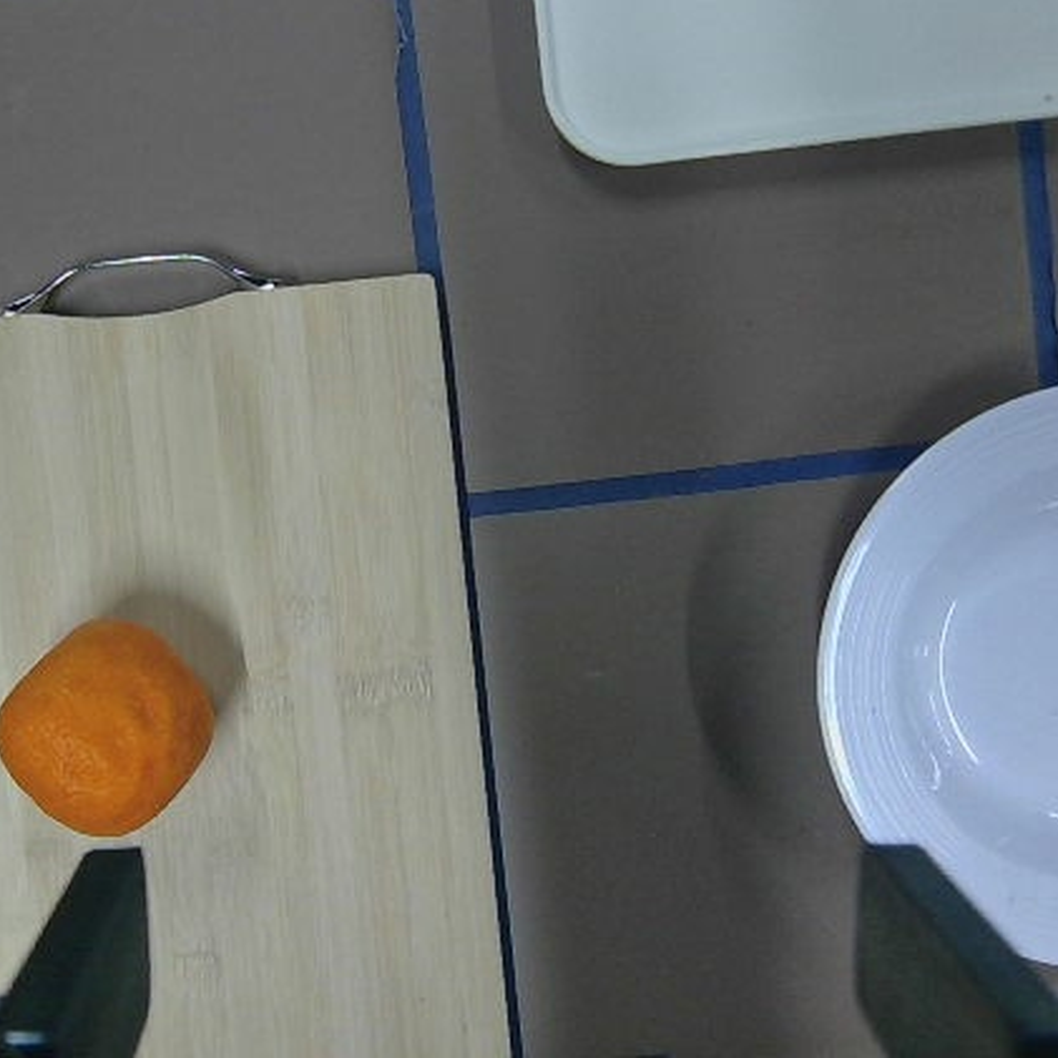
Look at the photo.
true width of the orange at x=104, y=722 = 7.1 cm.
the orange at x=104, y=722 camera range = 41.1 cm.
